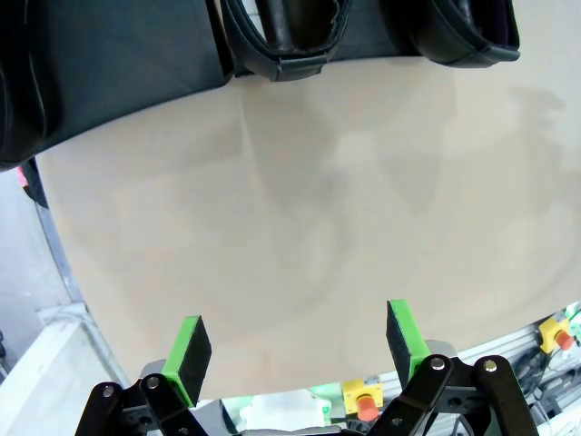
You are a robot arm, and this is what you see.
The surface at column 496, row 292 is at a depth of 39.1 centimetres.
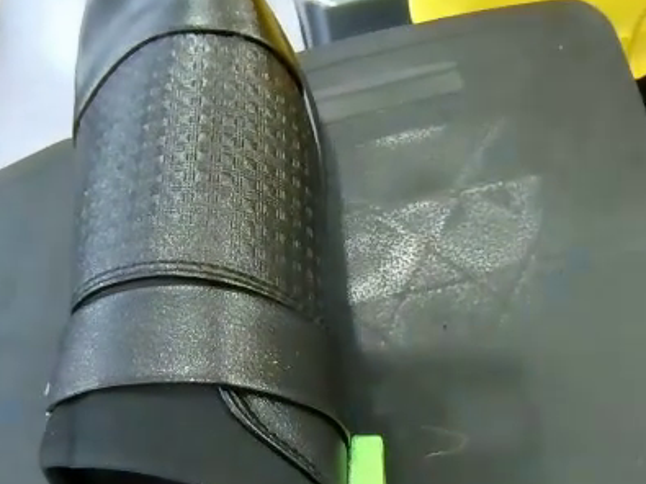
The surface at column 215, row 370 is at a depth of 11.3 centimetres.
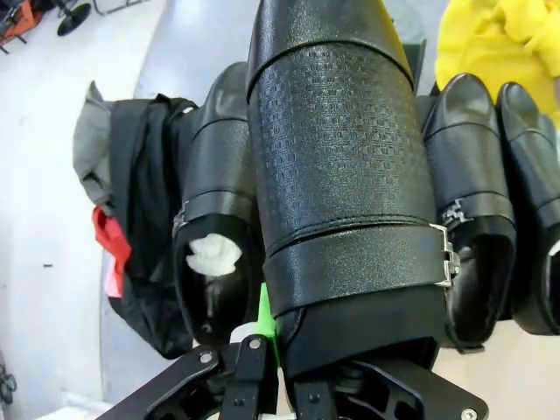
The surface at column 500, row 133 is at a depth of 26.4 centimetres.
